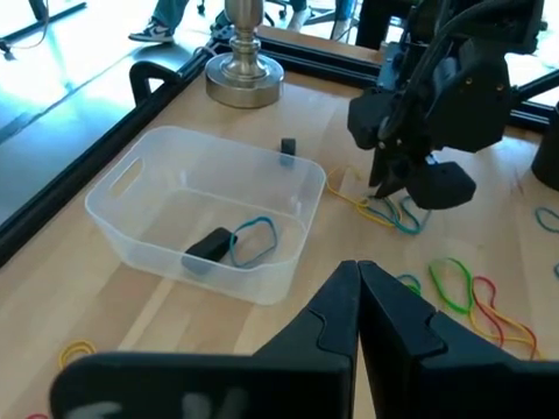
Would you say point (39, 349) sits under 50 cm away from the camera? (Y/N) Answer: Y.
How much distance separates the camera from point (193, 328)? No need to be exact. Answer: 35 cm, roughly.
What's the camera depth reading for point (13, 42)? No need to be exact. Answer: It's about 278 cm away.
Guess how far point (52, 91) is from the lens. No need to be exact. Answer: Roughly 238 cm from the viewpoint.
What distance is point (14, 160) from the camera at? No need to be exact. Answer: That's 193 cm.
For my depth test, please say which of point (182, 342) and point (482, 224) is the farther object. Answer: It's point (482, 224).
How far do you reckon point (13, 42) is from point (52, 91)? No need to be exact. Answer: The distance is about 78 cm.
Using depth, how far is point (193, 328) from point (482, 224)? No need to be exact. Answer: ~37 cm
